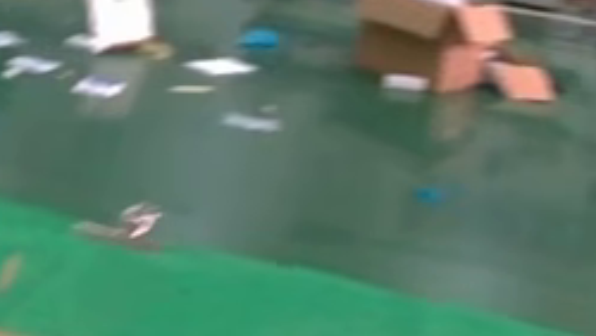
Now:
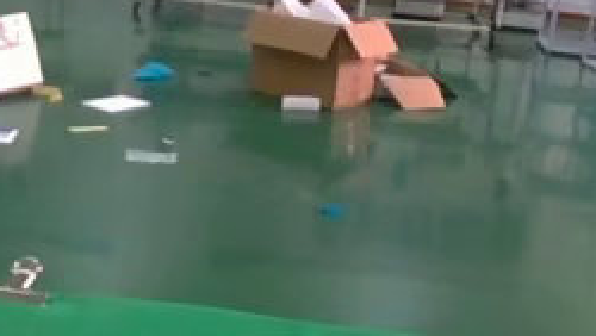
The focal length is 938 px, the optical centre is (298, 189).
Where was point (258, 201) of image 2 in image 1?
[353, 177]
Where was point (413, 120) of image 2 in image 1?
[516, 110]
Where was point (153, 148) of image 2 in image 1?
[252, 114]
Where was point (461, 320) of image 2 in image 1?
[552, 319]
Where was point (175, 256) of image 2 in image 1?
[266, 224]
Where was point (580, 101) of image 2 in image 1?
out of view
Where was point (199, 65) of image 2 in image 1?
[303, 36]
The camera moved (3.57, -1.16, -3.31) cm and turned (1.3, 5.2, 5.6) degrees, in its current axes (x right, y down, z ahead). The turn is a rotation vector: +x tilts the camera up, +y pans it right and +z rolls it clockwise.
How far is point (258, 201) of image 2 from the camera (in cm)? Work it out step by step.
Match in image 1: (353, 177)
Lens distortion: small
Without the rotation = (353, 177) rotated by (-1.3, -5.2, -5.6) degrees = (268, 197)
Disparity in x = 268 - 258 = 10 px
Pixels from centre = 268 - 298 = -30 px
Depth = (focal length * move right - pixels from centre * move ahead) / disparity = (938 * 3.57 - (-30) * (-3.31)) / 10 = (3348.66 - 99.3) / 10 = 3249.36 / 10 = 324.9 cm
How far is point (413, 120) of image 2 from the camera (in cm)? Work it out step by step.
Match in image 1: (516, 110)
Lens distortion: small
Without the rotation = (516, 110) rotated by (-1.3, -5.2, -5.6) degrees = (420, 116)
Disparity in x = 420 - 413 = 7 px, too small to triangulate
Estimated depth: about 433.6 cm
